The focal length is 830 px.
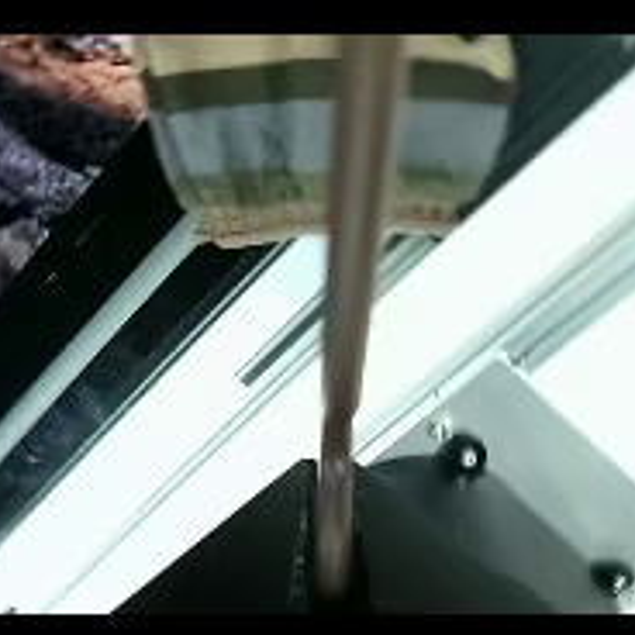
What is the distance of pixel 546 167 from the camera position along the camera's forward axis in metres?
0.31

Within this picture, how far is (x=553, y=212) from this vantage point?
1.054 feet

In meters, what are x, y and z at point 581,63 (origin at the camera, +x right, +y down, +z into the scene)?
(0.093, -0.090, 0.299)

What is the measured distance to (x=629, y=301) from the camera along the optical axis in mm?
334

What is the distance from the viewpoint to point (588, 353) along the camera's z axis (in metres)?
0.34

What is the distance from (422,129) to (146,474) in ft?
0.67

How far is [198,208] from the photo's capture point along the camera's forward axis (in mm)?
294

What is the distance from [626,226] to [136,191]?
18.9 centimetres

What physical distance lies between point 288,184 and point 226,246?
0.106 ft

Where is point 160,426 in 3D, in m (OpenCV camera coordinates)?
(-0.070, 0.049, 0.369)

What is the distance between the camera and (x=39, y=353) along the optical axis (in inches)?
14.00

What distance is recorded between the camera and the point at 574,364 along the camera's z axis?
0.34 m

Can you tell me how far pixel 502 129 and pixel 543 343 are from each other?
10.0 centimetres

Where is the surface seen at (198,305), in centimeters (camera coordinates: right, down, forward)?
(-4.9, -0.5, 34.3)

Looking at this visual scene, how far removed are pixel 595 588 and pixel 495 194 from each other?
0.18 metres

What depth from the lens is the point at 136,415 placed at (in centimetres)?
36.7

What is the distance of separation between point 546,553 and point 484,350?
0.09m

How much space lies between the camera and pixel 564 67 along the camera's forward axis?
11.76 inches
